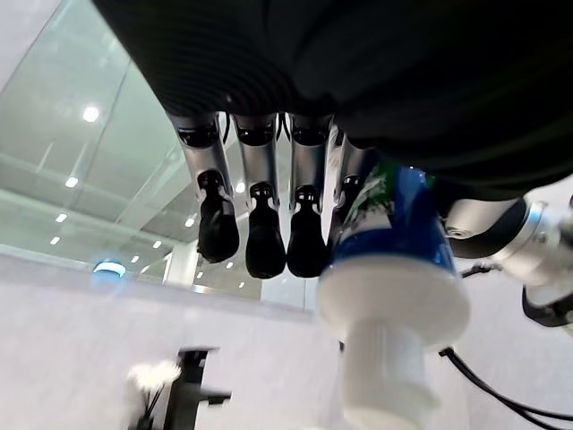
the spot at pixel (370, 229) range from camera:
9.7 cm
farther one between the spot at pixel (260, 160) and the spot at pixel (134, 384):
The spot at pixel (134, 384)
the spot at pixel (355, 377) depth from viewpoint:
8.5 cm
